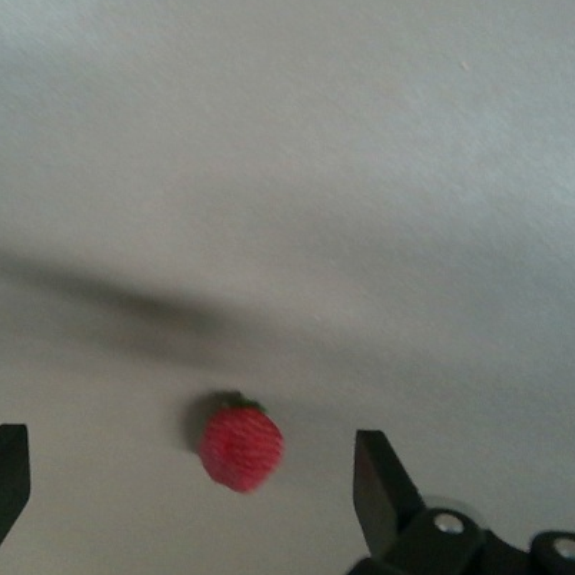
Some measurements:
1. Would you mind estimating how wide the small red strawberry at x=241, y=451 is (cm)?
3.1 cm
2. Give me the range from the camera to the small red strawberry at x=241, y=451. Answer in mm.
206 mm
